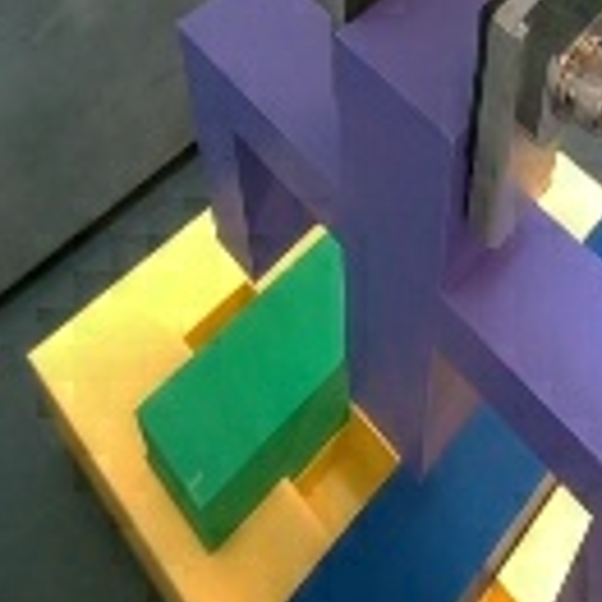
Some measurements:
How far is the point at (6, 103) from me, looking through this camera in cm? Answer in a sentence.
The photo places the point at (6, 103) at a depth of 37 cm.

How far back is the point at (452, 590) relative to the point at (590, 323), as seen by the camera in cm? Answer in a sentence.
The depth gap between the point at (590, 323) and the farther point at (452, 590) is 6 cm.

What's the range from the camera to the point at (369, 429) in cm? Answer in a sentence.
The z-distance from the camera to the point at (369, 429) is 28 cm.

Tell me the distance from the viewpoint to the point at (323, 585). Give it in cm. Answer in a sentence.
From where the picture was taken, the point at (323, 585) is about 22 cm away.

